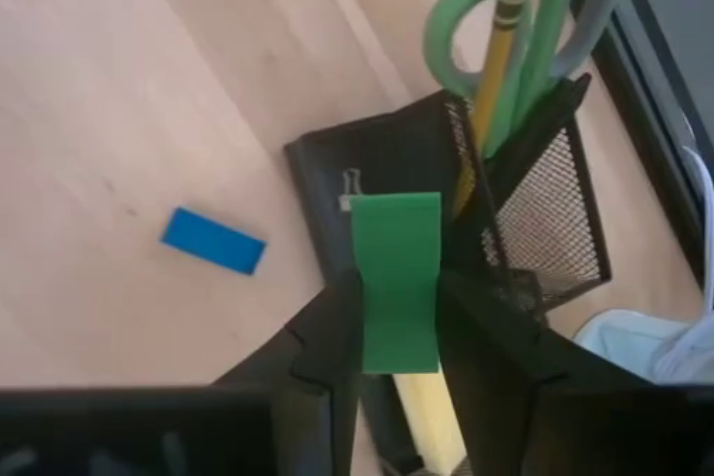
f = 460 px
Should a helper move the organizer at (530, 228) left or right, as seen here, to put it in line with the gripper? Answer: left
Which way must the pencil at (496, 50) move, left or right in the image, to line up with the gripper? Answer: left
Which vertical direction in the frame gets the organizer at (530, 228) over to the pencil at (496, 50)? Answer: up
